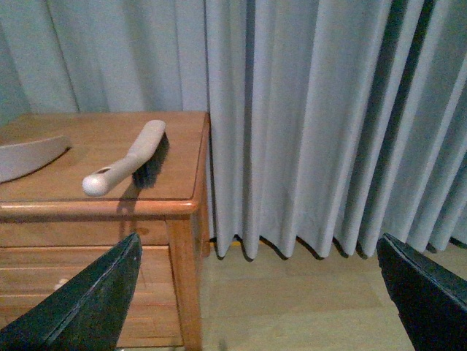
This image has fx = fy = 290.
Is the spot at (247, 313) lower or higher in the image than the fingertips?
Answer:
Lower.
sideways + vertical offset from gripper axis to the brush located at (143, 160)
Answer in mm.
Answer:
137 mm left; 115 mm down.
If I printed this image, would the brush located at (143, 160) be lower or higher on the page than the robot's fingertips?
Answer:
Higher.
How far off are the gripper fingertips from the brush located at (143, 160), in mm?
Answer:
About 345 mm.
